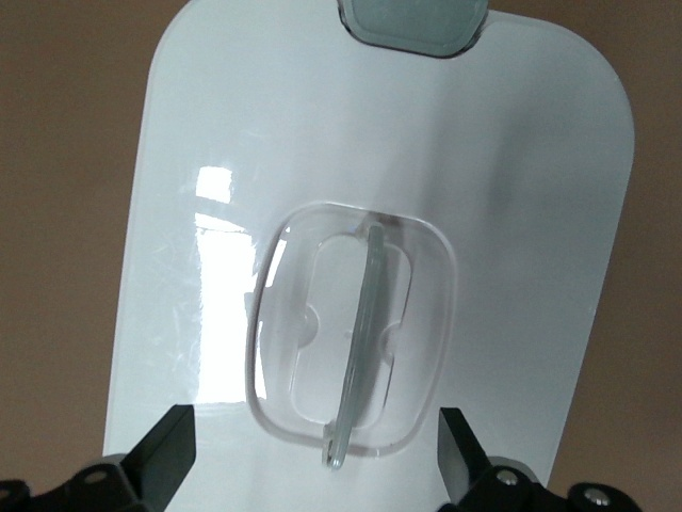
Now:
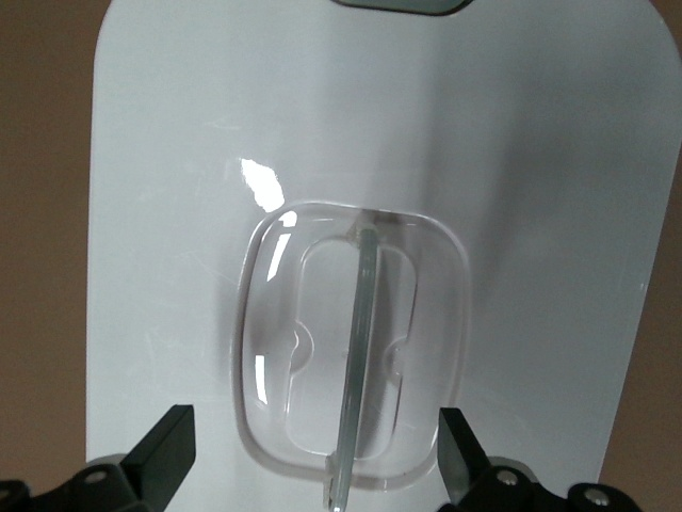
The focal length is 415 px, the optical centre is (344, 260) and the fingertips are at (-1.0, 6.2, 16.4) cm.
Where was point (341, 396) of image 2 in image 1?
[343, 373]
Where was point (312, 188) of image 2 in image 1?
[329, 191]
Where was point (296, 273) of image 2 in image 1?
[310, 262]
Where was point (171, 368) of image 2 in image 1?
[192, 341]
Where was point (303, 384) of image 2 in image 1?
[308, 359]
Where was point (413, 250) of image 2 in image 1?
[410, 248]
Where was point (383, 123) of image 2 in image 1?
[392, 142]
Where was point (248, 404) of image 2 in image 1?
[259, 379]
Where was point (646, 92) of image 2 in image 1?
[604, 139]
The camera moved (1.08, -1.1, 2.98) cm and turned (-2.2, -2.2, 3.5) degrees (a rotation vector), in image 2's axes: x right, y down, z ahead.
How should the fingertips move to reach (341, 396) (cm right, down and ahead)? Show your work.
Same point in image 1: (343, 373)
Lens distortion: small
Corrected for the turn = (343, 373) rotated by (2.2, 2.2, -3.5) degrees = (365, 356)
Disparity in y = 356 − 396 = -40 px
Pixels from centre = 356 − 260 = 96 px
Depth = (focal length × move down − pixels from centre × move ahead) / disparity = (415 × (-1.1) − 96 × 2.98) / (-40) = (-456.5 − 286.08) / (-40) = -742.58 / (-40) = 18.6 cm
Right of the camera = (x − centre x) × depth / focal length = (341 − 344) × 18.6 / 415 = -0.1 cm
Down from the camera = (y − centre y) × depth / focal length = (396 − 260) × 18.6 / 415 = 6.1 cm
From the fingertips = (right, down, depth) − fingertips = (-0.1, 6.1, 18.6) − (-1.0, 6.2, 16.4) = (0.9, -0.1, 2.2) cm
Would the fingertips close on that exact spot? no
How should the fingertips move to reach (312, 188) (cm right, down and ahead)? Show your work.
Same point in image 1: (329, 191)
Lens distortion: small
Corrected for the turn = (329, 191) rotated by (2.2, 2.2, -3.5) degrees = (340, 175)
Disparity in x = 340 − 312 = 28 px
Pixels from centre = 340 − 344 = -4 px
Depth = (focal length × move right − pixels from centre × move ahead) / disparity = (415 × 1.08 − (-4) × 2.98) / 28 = (448.2 − (-11.92)) / 28 = 460.12 / 28 = 16.4 cm
Right of the camera = (x − centre x) × depth / focal length = (312 − 344) × 16.4 / 415 = -1.3 cm
Down from the camera = (y − centre y) × depth / focal length = (188 − 260) × 16.4 / 415 = -2.8 cm
From the fingertips = (right, down, depth) − fingertips = (-1.3, -2.8, 16.4) − (-1.0, 6.2, 16.4) = (-0.3, -9.0, 0.0) cm
Would the fingertips close on that exact spot? no
